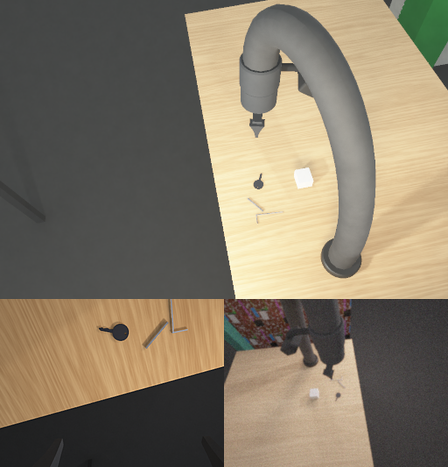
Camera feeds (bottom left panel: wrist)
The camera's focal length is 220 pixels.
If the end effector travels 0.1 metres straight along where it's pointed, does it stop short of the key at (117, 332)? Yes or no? Yes.
